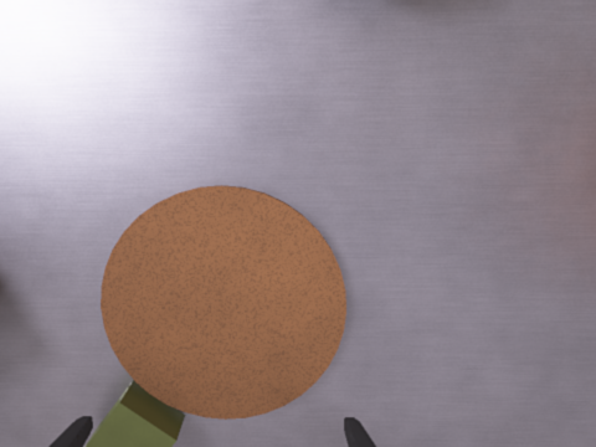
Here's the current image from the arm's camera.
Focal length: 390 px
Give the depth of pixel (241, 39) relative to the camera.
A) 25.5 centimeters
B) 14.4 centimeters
B) 14.4 centimeters
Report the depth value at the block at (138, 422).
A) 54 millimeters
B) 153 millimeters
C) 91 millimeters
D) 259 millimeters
B) 153 millimeters
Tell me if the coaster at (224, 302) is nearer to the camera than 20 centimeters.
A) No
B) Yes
B) Yes
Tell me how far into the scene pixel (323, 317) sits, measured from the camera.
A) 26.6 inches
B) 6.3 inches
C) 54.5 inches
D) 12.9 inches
B) 6.3 inches
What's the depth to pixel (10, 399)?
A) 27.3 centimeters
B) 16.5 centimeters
B) 16.5 centimeters
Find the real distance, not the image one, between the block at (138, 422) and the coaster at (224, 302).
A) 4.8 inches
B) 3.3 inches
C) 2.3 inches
C) 2.3 inches
